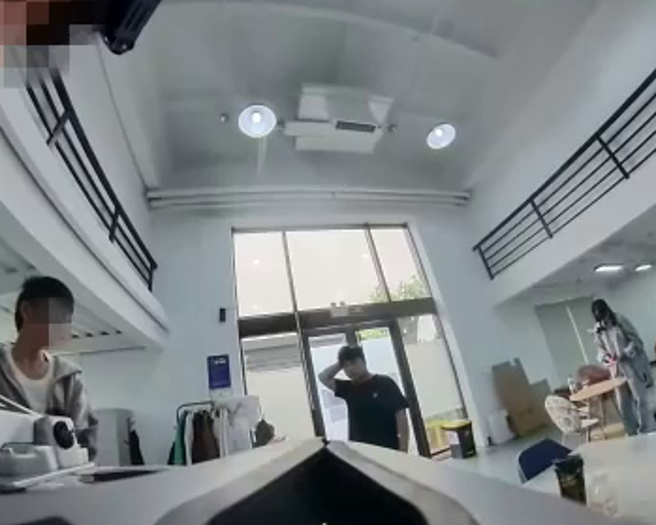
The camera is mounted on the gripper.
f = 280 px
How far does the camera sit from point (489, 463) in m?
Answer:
Approx. 2.86 metres
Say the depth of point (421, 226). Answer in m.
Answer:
Approx. 5.81 metres
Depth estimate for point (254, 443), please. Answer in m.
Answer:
Approx. 3.05 metres
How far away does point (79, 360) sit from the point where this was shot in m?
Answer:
Approx. 3.16 metres
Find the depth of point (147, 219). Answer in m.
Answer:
Approx. 4.34 metres
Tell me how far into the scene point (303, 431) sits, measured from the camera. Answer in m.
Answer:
Approx. 3.66 metres
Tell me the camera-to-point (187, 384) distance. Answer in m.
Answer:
Approx. 3.40 metres
